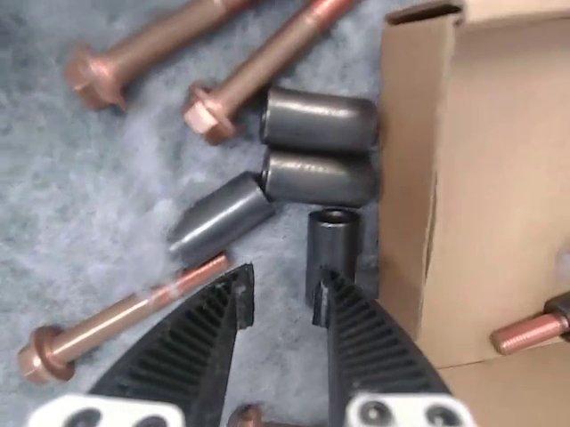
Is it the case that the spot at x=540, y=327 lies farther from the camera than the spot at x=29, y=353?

yes

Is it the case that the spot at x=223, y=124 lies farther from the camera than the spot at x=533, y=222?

no

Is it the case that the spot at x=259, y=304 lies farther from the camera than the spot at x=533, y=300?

no

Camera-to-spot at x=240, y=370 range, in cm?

16.8

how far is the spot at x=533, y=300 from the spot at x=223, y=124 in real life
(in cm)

16.5

